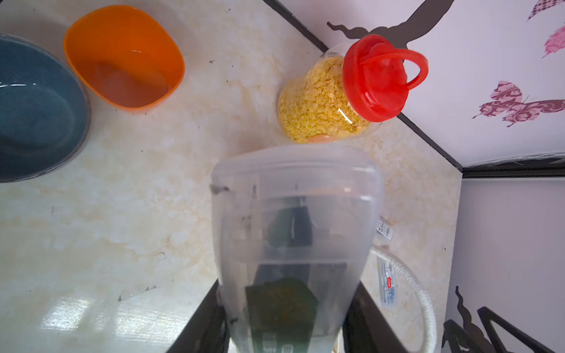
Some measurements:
Query: Quick one: the point at (223, 269) or the table at (99, 249), which is farther out from the camera?
A. the point at (223, 269)
B. the table at (99, 249)
Result: B.
Query: Quick one: the point at (477, 23) or the point at (527, 234), which is farther out from the camera?
A. the point at (527, 234)
B. the point at (477, 23)
Result: A.
Query: Quick one: the point at (449, 158) or the point at (47, 237), which is farther out from the camera?
A. the point at (449, 158)
B. the point at (47, 237)
Result: A.
Query: What depth does the camera see the point at (399, 109) at?
A. 6.1 inches
B. 11.9 inches
C. 23.0 inches
D. 3.1 inches
Result: B.
Query: Determine whether the point at (379, 70) is located at a distance greater than 5 inches from the camera.
A. Yes
B. No
Result: A.
Query: Tell me how far it is between the table at (99, 249) and the point at (47, 237).
A. 9.6 inches
B. 4.6 inches
C. 2.2 inches
Result: C.
